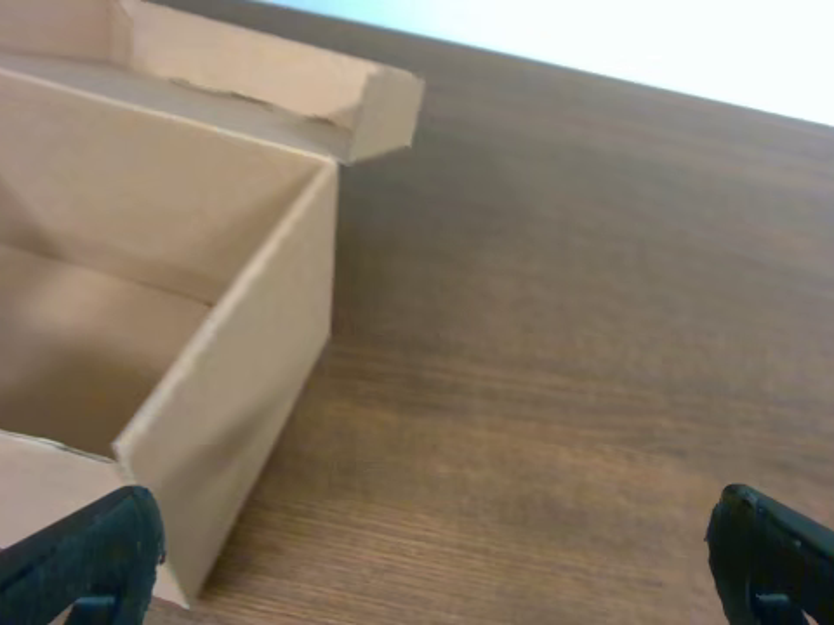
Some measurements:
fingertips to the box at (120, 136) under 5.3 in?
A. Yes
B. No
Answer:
B. No
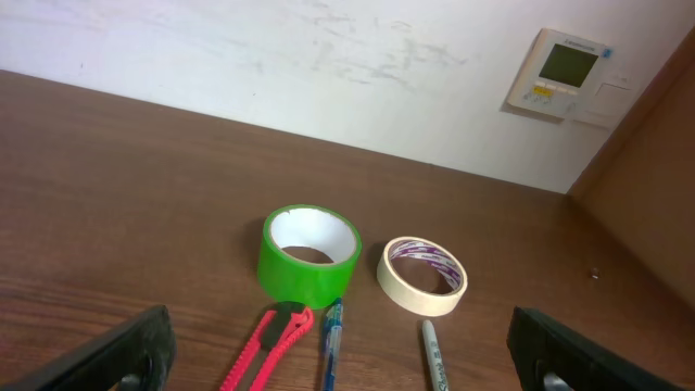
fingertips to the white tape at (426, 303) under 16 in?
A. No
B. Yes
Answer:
B. Yes
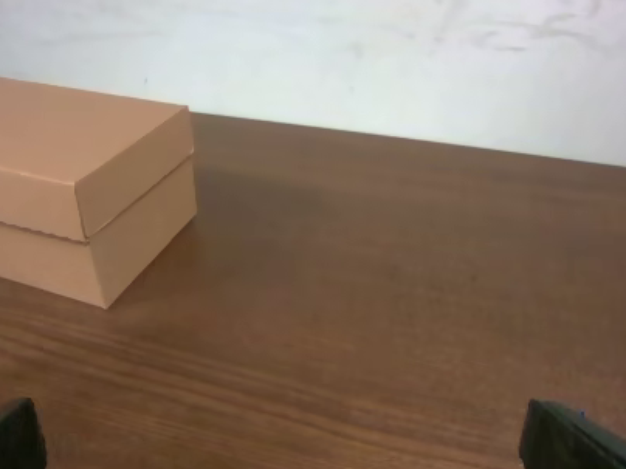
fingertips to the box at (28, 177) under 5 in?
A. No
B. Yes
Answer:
A. No
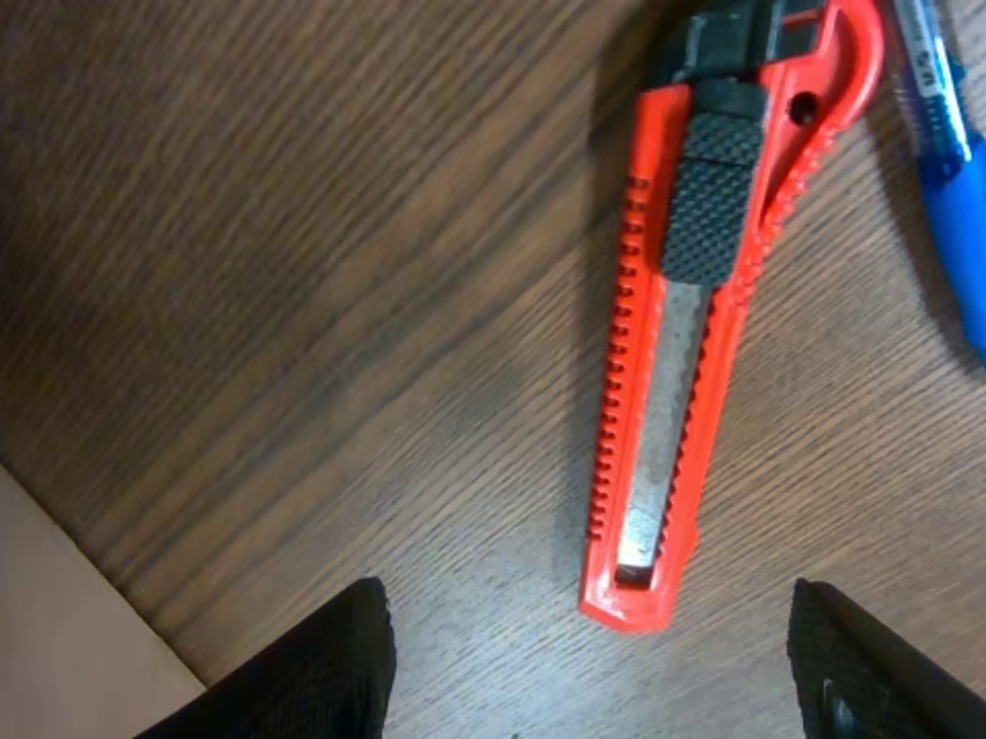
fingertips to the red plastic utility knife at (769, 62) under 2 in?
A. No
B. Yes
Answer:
A. No
